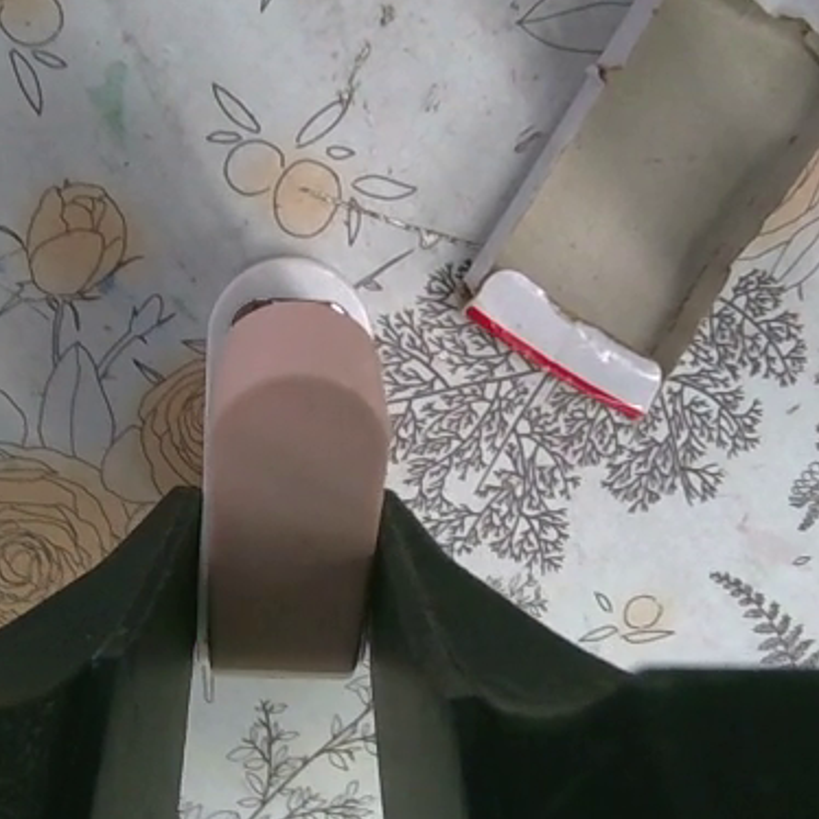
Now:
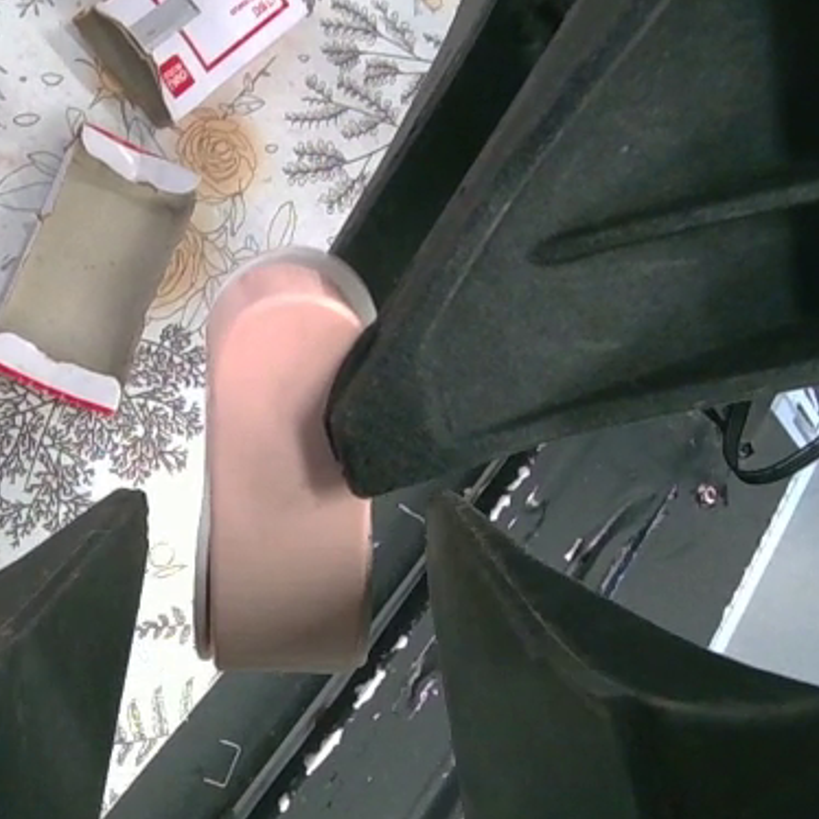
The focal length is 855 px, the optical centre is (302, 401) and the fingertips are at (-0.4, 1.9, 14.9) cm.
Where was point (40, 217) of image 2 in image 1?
[601, 70]
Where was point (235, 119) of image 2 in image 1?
out of view
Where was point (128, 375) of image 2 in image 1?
[676, 356]
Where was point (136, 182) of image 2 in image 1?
[777, 16]
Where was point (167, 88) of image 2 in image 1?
out of view
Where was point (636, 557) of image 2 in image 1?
out of view
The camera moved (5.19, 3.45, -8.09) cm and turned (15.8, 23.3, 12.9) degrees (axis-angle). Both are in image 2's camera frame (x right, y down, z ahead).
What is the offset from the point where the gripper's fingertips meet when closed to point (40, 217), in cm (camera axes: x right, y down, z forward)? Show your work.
In image 1: (601, 70)
Lens distortion: small
With the camera's turn undone = (601, 70) rotated by (-15.8, -23.3, -12.9) degrees = (188, 315)
Disparity in x = 188 - 40 = 148 px
Pixels from centre = 188 - 302 = -114 px
Depth = (focal length * move right - pixels from centre * move ahead) / disparity = (855 * 5.19 - (-114) * (-8.09)) / 148 = (4437.45 - 922.26) / 148 = 3515.19 / 148 = 23.8 cm
Right of the camera = (x - centre x) * depth / focal length = (40 - 302) * 23.8 / 855 = -7.3 cm
Down from the camera = (y - centre y) * depth / focal length = (217 - 401) * 23.8 / 855 = -5.1 cm
From the fingertips = (right, down, depth) - fingertips = (-7.3, -5.1, 23.8) - (-0.4, 1.9, 14.9) = (-6.9, -7.0, 8.9) cm
Between the fingers? no
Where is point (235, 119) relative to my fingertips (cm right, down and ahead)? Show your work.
In image 1: out of view, so can't triangulate
Estimated depth ≈ 27.4 cm
Right of the camera = (x - centre x) * depth / focal length = (235 - 302) * 27.4 / 855 = -2.1 cm
Down from the camera = (y - centre y) * depth / focal length = (119 - 401) * 27.4 / 855 = -9.0 cm
From the fingertips = (right, down, depth) - fingertips = (-2.1, -9.0, 27.4) - (-0.4, 1.9, 14.9) = (-1.7, -10.9, 12.5) cm
Between the fingers? no
